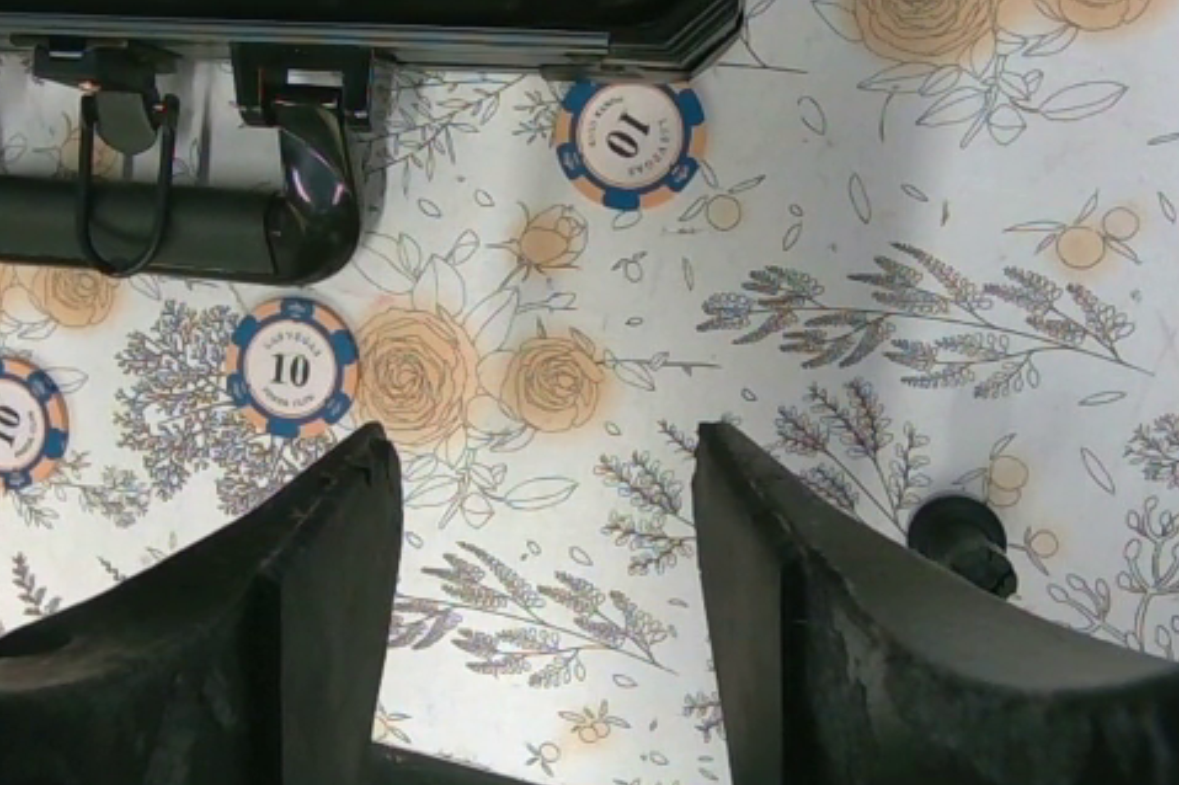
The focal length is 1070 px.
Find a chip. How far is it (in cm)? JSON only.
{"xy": [8, 409], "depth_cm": 32.0}
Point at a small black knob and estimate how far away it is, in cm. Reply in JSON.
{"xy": [958, 532], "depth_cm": 26.1}
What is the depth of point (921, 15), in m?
0.27
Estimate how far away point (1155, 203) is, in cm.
26.1
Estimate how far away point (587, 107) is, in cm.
28.1
